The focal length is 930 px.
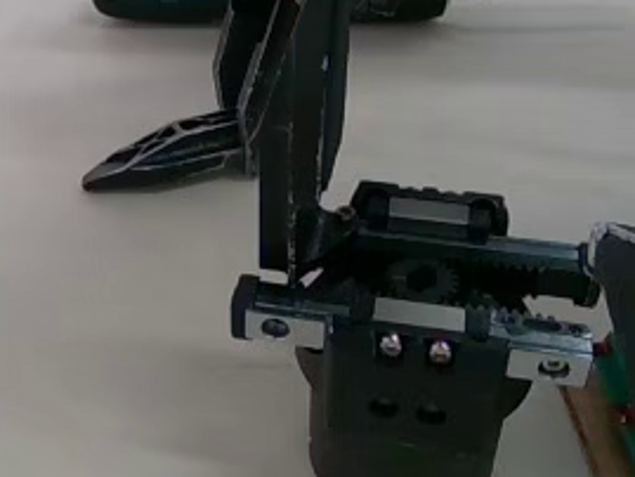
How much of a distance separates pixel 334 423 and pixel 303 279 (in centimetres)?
3.3

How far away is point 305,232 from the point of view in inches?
8.06

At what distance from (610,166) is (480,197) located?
0.152m

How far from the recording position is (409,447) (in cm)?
21.2

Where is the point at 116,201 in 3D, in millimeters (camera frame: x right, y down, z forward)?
(-71, -13, 327)

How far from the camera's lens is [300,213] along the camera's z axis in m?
0.201

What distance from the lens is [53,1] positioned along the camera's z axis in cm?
46.4

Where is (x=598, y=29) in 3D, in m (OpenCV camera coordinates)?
(0.130, -0.098, 0.453)

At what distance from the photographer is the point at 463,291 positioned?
0.706 feet

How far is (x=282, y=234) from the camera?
0.668 ft

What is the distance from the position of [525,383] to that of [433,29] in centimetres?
26.7

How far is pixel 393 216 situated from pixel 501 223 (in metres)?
0.026

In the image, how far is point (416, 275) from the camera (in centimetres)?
21.3

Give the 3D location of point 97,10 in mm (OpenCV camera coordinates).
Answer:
(-109, -113, 454)

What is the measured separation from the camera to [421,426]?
0.678 ft

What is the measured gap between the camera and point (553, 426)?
0.850ft
